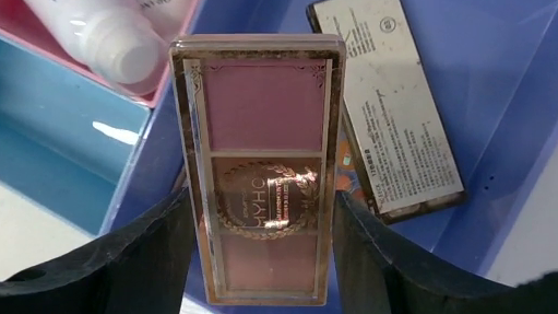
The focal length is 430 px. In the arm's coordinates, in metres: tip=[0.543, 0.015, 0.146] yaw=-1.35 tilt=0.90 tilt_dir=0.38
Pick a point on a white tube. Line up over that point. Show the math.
White tube: at (84, 8)
Spot straight below the gripper: (262, 199)
Offset right in the image ≈ -0.094 m
Offset up in the image ≈ 0.084 m
Image right, in the arm's axes = (cos(yaw), sin(yaw)) = (cos(-1.35), sin(-1.35)) = (0.219, -0.976)
Image up, in the arm's axes = (-sin(yaw), cos(yaw)) = (0.976, 0.219)
Move = offset right * image right + offset up * image up = -0.094 * (0.219, -0.976) + 0.084 * (0.976, 0.219) = (0.061, 0.110) m
Goal = tip + move = (0.543, 0.015) + (0.061, 0.110) = (0.604, 0.125) m
Distance to move = sqrt(0.061^2 + 0.110^2) = 0.126 m
Already lined up (within 0.02 m)? 0.126 >= 0.02, so no
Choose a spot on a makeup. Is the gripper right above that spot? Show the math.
Makeup: at (259, 95)
Spot straight below the gripper: (262, 199)
Offset right in the image ≈ 0.006 m
Offset up in the image ≈ 0.032 m
Image right, in the arm's axes = (cos(yaw), sin(yaw)) = (cos(-1.35), sin(-1.35)) = (0.219, -0.976)
Image up, in the arm's axes = (-sin(yaw), cos(yaw)) = (0.976, 0.219)
Move = offset right * image right + offset up * image up = 0.006 * (0.219, -0.976) + 0.032 * (0.976, 0.219) = (0.033, 0.001) m
Goal = tip + move = (0.543, 0.015) + (0.033, 0.001) = (0.576, 0.016) m
Distance to move = sqrt(0.033^2 + 0.001^2) = 0.033 m
Lined up (within 0.02 m)? 0.033 >= 0.02, so no
